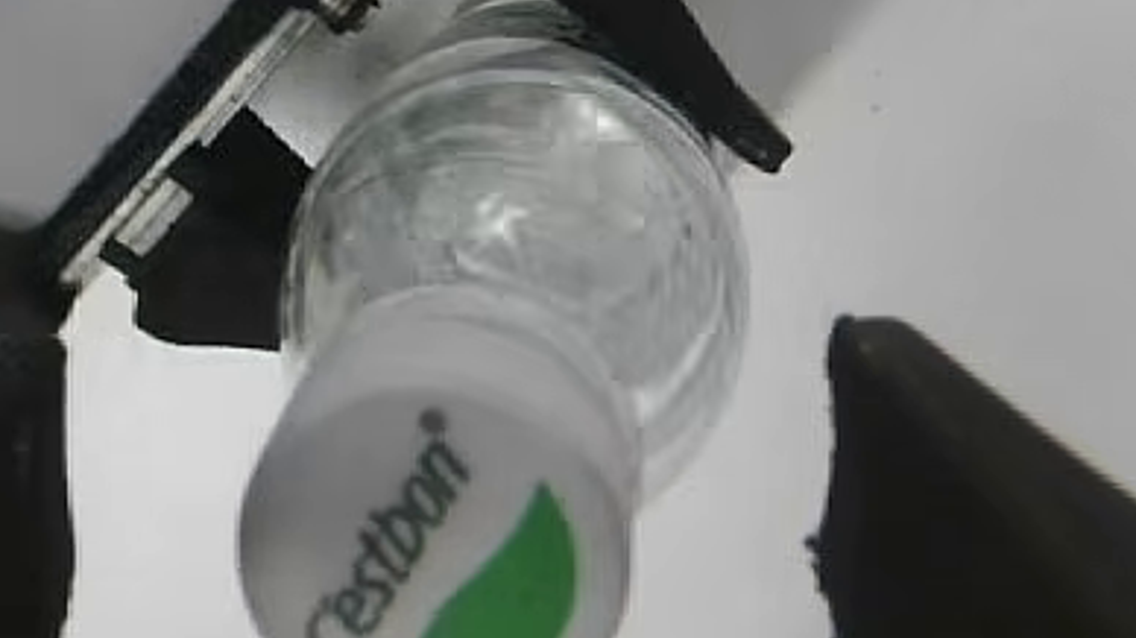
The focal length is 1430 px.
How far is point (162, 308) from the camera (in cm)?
21.6
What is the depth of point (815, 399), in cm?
28.5
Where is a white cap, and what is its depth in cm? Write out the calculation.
Pixel: (446, 478)
Opposite edges: (276, 432), (621, 605)
Apparent span = sqrt((621 - 276)^2 + (605 - 432)^2) = 386 px
Actual span: about 3.0 cm
Depth = focal length * actual span / apparent span = 1430 * 3.0 / 386 = 11.1 cm
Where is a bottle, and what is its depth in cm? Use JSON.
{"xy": [519, 308], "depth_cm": 12.6}
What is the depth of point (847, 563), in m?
0.114
